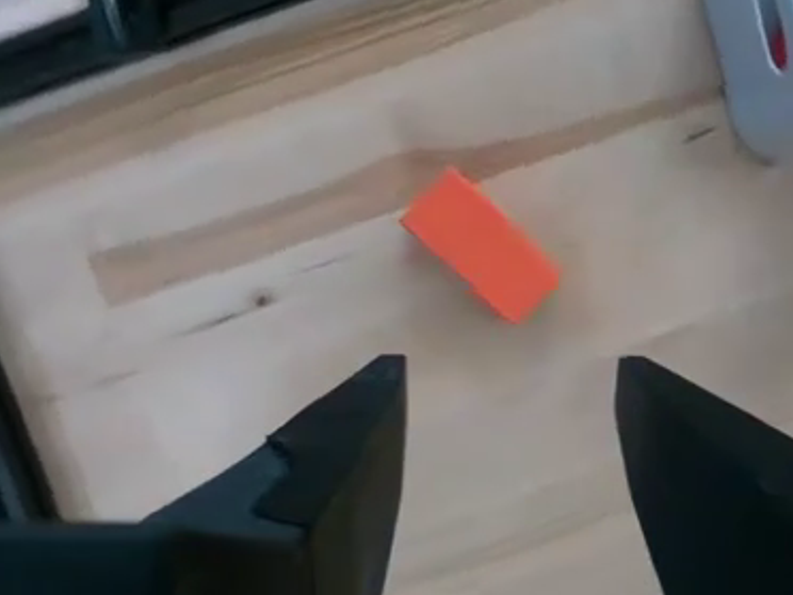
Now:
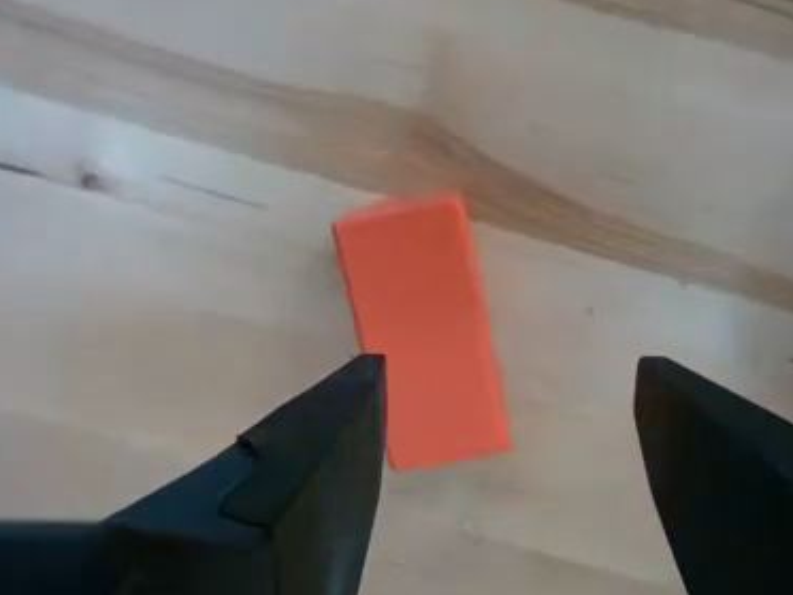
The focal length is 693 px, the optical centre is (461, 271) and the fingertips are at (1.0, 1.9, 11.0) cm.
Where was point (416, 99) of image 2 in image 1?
[402, 143]
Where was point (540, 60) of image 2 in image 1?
[451, 84]
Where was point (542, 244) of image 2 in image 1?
[519, 169]
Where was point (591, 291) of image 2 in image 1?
[563, 175]
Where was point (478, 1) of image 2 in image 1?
[401, 77]
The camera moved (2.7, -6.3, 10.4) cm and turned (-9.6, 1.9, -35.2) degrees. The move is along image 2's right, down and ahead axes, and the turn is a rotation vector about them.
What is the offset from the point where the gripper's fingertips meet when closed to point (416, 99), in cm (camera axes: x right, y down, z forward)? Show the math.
Same point in image 1: (402, 143)
Lens distortion: small
Corrected for the turn = (402, 143) rotated by (9.6, -1.9, 35.2) degrees = (502, 6)
Disparity in y = 6 - 99 = -93 px
Pixels from centre = 6 - 271 = -265 px
Depth = (focal length * move down - pixels from centre * move ahead) / disparity = (693 * (-6.3) - (-265) * 10.4) / (-93) = (-4365.9 - (-2756)) / (-93) = -1609.9 / (-93) = 17.3 cm
Right of the camera = (x - centre x) * depth / focal length = (416 - 461) * 17.3 / 693 = -1.1 cm
Down from the camera = (y - centre y) * depth / focal length = (99 - 271) * 17.3 / 693 = -4.3 cm
Offset = (right, down, depth) - fingertips = (-1.1, -4.3, 17.3) - (1.0, 1.9, 11.0) = (-2.1, -6.2, 6.3) cm
Would the fingertips close on that exact spot? no
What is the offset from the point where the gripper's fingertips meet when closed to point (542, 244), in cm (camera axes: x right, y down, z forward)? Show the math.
Same point in image 1: (519, 169)
Lens distortion: small
Corrected for the turn = (519, 169) rotated by (9.6, -1.9, 35.2) degrees = (584, 102)
Disparity in y = 102 - 244 = -142 px
Pixels from centre = 102 - 271 = -169 px
Depth = (focal length * move down - pixels from centre * move ahead) / disparity = (693 * (-6.3) - (-169) * 10.4) / (-142) = (-4365.9 - (-1757.6)) / (-142) = -2608.3 / (-142) = 18.4 cm
Right of the camera = (x - centre x) * depth / focal length = (542 - 461) * 18.4 / 693 = 2.2 cm
Down from the camera = (y - centre y) * depth / focal length = (244 - 271) * 18.4 / 693 = -0.7 cm
Offset = (right, down, depth) - fingertips = (2.2, -0.7, 18.4) - (1.0, 1.9, 11.0) = (1.2, -2.6, 7.4) cm
Would the fingertips close on that exact spot? no
